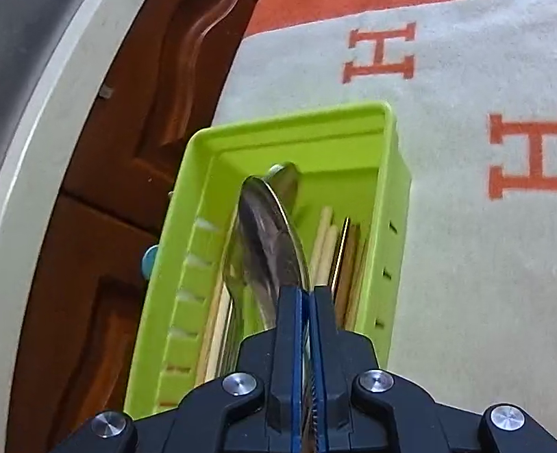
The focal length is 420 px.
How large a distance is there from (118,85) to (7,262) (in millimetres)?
180

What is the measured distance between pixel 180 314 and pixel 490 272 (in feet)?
0.509

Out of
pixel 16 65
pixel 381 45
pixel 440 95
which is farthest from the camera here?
pixel 16 65

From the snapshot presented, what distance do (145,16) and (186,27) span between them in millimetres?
62

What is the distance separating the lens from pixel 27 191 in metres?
0.262

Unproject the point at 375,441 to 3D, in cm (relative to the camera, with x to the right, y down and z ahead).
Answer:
(1.7, 4.0, 6.9)

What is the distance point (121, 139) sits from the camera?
349 mm

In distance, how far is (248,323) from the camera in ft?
0.725

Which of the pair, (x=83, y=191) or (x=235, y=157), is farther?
(x=83, y=191)

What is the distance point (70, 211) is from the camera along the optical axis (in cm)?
31.2

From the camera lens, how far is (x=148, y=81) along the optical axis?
0.367 meters

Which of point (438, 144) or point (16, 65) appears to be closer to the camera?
point (438, 144)

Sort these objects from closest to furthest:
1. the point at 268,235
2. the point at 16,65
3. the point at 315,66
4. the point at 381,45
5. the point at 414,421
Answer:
the point at 414,421, the point at 268,235, the point at 381,45, the point at 315,66, the point at 16,65

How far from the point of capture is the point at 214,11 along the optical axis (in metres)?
0.435

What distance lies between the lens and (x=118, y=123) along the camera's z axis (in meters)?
0.345

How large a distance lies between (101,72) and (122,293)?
7.57 inches

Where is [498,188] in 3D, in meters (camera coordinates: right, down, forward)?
(0.098, -0.016, 0.169)

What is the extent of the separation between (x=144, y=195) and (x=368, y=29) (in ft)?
0.800

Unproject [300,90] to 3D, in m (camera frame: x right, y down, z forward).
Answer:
(0.014, -0.087, 0.259)

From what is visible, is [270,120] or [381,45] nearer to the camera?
[270,120]

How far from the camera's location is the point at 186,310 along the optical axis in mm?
221

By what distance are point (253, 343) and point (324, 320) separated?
1.9 cm

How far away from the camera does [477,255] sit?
6.56 inches
